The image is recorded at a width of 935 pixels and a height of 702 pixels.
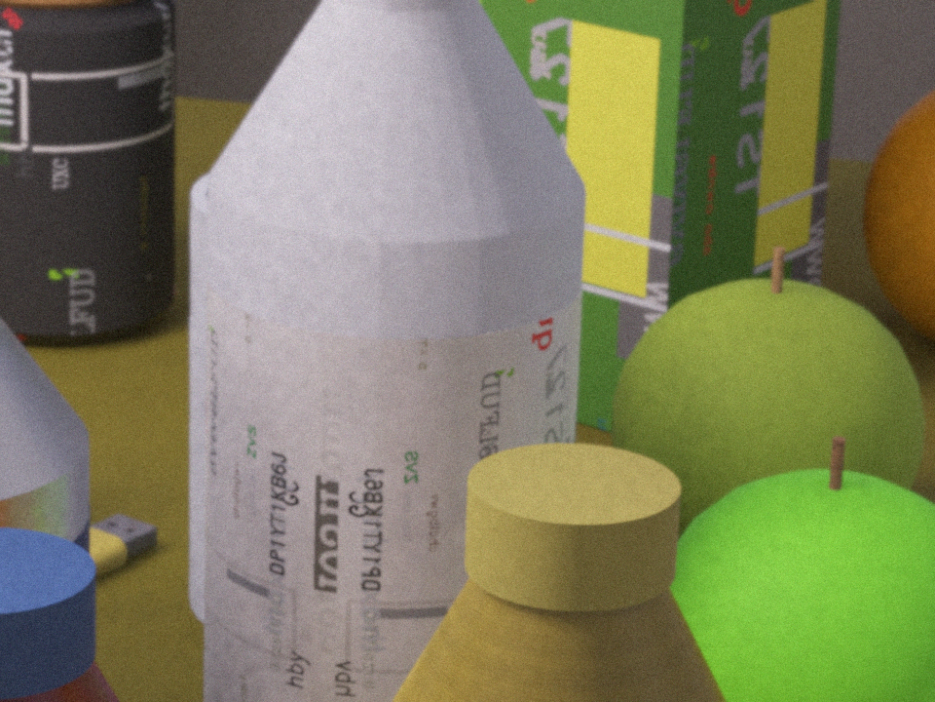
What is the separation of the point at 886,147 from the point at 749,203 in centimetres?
6.7

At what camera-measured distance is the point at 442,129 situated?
1.871 feet

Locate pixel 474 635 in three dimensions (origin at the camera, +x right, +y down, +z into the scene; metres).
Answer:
(0.001, 0.040, 0.460)

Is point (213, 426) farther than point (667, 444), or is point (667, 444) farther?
point (667, 444)

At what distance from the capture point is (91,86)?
0.84m

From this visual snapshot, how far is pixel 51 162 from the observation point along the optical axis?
843 millimetres

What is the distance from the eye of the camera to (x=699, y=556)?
2.047 ft

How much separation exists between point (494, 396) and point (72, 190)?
0.29 m

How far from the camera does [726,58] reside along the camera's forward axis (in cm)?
79.6

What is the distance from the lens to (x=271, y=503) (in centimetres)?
58.9

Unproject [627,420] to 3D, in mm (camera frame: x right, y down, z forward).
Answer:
(35, 15, 727)

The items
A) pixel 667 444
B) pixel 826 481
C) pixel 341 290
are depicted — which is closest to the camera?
pixel 341 290

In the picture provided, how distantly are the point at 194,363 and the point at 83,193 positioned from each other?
16.3 cm

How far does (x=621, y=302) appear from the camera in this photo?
2.655 ft

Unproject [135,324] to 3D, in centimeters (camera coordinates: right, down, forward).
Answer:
(-8.8, -0.7, 86.9)

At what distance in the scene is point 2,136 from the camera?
843mm

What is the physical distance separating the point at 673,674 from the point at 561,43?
36.1 centimetres

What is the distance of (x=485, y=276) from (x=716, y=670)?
0.10m

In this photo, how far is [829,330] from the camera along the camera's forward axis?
718mm

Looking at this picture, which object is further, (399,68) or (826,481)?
(826,481)

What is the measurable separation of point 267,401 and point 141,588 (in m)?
0.15

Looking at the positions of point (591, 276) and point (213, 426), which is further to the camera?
point (591, 276)

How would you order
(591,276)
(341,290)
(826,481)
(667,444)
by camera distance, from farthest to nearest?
(591,276) → (667,444) → (826,481) → (341,290)
